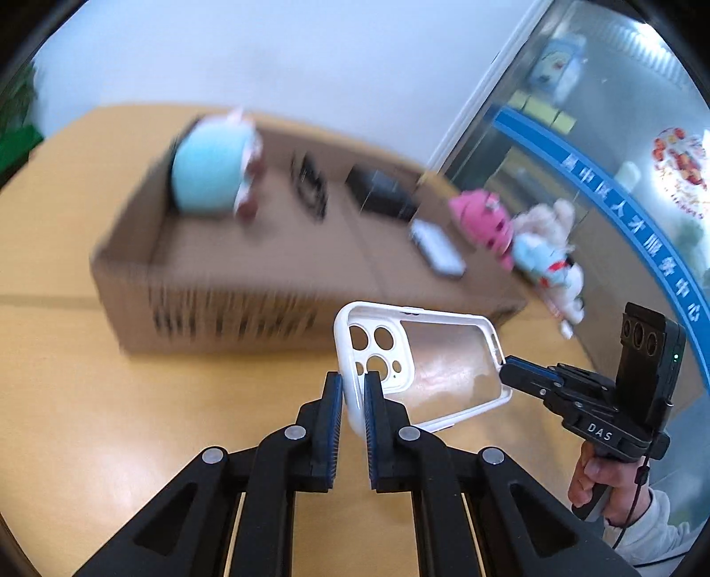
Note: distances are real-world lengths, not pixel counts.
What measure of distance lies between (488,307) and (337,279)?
6.35 inches

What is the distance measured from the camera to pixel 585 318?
62.5 centimetres

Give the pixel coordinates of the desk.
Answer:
(66, 399)

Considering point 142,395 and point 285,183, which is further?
point 285,183

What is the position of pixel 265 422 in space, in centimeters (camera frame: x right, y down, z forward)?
(-6.4, 8.2, 17.6)

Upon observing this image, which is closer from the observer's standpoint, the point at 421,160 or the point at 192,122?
the point at 192,122

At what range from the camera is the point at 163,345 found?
6.13 inches

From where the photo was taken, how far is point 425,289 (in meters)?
0.363

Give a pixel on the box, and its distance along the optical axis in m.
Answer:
[249, 284], 0.135 m

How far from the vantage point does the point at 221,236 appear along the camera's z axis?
10.09 inches

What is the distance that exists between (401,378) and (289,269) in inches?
6.91

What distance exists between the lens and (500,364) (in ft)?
0.650

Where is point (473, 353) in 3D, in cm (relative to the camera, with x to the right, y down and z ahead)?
(9.0, 3.4, 19.4)

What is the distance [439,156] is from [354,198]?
32.08 inches

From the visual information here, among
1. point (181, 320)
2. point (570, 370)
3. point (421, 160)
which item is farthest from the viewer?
point (421, 160)

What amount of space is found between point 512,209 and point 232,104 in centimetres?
104.0

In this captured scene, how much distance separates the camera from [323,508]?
0.153 metres

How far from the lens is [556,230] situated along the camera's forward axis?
1.944ft

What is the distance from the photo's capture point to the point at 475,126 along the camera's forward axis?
0.878 m
